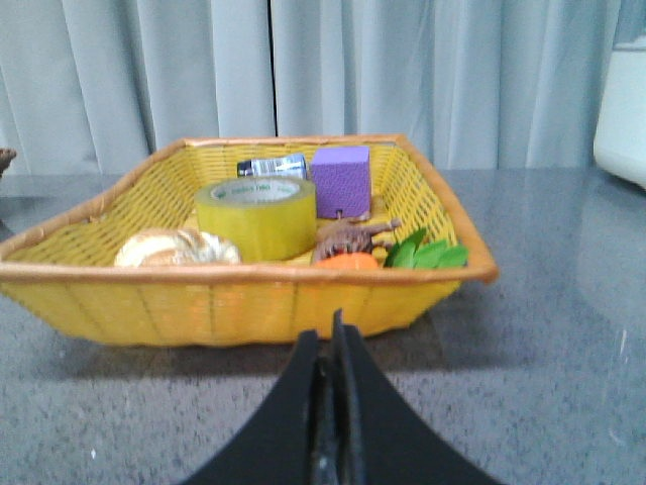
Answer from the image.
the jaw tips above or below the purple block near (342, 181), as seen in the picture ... Below.
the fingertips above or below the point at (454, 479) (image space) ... Above.
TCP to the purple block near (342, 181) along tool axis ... 39 centimetres.
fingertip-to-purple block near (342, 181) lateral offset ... Right by 2 centimetres.
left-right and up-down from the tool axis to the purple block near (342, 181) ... Right by 2 centimetres, down by 6 centimetres.
